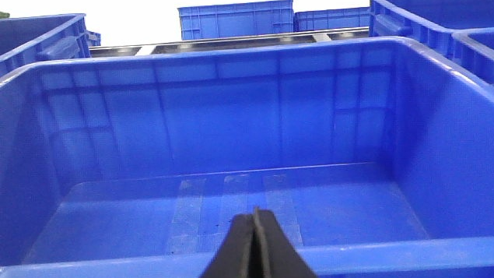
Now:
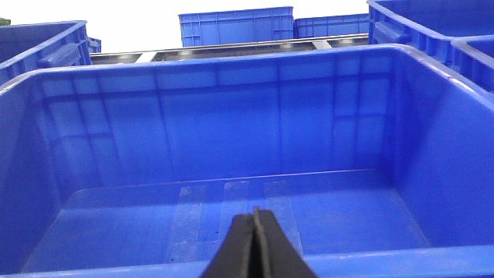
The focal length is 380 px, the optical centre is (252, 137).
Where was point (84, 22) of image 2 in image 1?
[83, 15]
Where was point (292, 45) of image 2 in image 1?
[292, 38]
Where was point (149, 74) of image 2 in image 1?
[149, 67]
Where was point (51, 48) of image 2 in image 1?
[50, 41]
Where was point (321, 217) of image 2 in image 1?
[321, 210]
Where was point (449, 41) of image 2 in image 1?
[450, 34]
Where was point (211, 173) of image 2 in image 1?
[211, 166]
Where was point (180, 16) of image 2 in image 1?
[180, 9]
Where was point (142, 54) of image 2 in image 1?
[142, 47]
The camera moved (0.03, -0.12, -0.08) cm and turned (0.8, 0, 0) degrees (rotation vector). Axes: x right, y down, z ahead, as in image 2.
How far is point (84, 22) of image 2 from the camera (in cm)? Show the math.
In image 1: (83, 15)
Lens distortion: small
With the camera's turn undone = (83, 15) rotated by (-0.8, 0, 0) degrees = (84, 21)
Parallax in y = 21 - 22 = -1 px, too small to triangulate
Depth by eye ~ 66.8 cm
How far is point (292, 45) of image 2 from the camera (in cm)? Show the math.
In image 1: (292, 38)
Lens distortion: small
With the camera's turn undone = (292, 38) rotated by (-0.8, 0, 0) degrees = (292, 44)
Parallax in y = 44 - 45 = -1 px, too small to triangulate
Depth by eye ~ 98.4 cm
